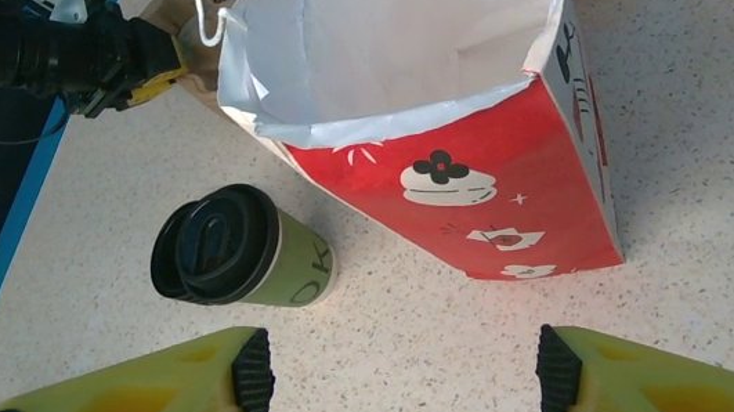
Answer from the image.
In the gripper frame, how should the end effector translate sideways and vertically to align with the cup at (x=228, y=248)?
Left 11.8 cm and down 15.5 cm.
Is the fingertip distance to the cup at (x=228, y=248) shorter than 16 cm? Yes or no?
No.
